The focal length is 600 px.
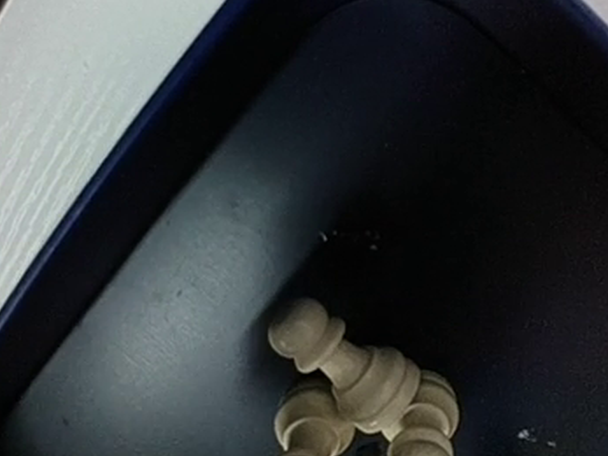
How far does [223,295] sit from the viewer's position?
4.66 inches

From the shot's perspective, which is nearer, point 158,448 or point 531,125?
point 531,125

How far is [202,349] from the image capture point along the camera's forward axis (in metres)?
0.122

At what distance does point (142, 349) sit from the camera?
12.4 cm

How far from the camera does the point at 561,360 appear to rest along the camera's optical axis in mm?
112

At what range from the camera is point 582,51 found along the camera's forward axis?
0.175ft

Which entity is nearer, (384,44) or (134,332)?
(384,44)

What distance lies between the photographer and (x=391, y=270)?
0.113 metres

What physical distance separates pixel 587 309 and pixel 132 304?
9.2 centimetres

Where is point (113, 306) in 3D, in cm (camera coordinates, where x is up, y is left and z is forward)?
(-1.7, 4.0, 12.2)

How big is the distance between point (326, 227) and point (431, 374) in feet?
0.118

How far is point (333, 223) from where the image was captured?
4.41 inches

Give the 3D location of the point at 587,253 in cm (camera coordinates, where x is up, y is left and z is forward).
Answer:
(-0.5, -5.4, 10.6)

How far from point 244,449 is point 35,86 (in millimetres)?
90

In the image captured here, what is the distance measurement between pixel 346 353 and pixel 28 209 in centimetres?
7.4

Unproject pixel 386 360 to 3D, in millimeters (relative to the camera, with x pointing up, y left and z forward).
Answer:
(-24, -15, 106)

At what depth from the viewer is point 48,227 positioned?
0.122 m

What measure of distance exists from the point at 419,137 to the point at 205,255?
47mm

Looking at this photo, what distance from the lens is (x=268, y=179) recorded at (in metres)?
0.112
